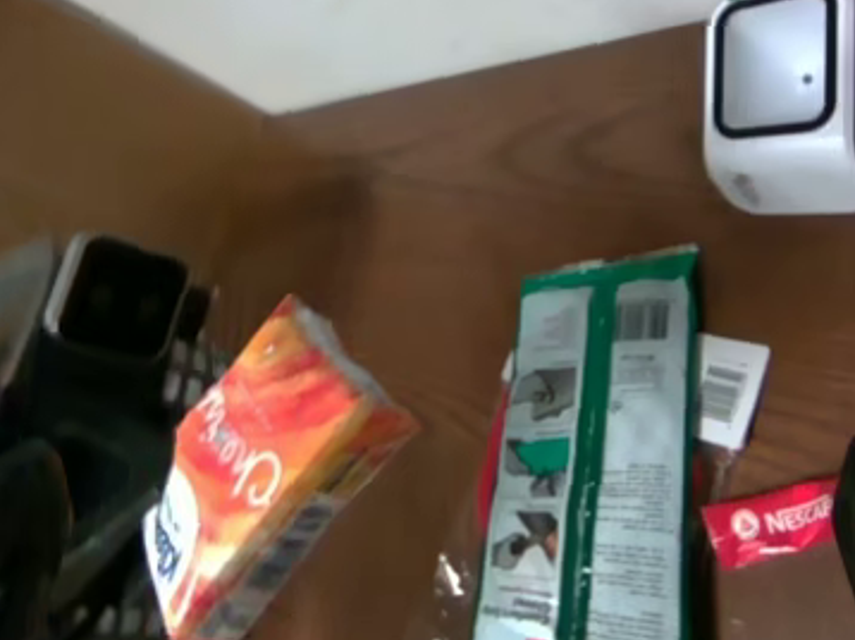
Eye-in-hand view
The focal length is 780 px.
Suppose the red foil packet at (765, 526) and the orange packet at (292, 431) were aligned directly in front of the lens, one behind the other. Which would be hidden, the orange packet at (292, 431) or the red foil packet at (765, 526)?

the red foil packet

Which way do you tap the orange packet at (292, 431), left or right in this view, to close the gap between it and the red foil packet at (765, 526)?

right

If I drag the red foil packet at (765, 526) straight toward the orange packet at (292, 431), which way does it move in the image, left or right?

left

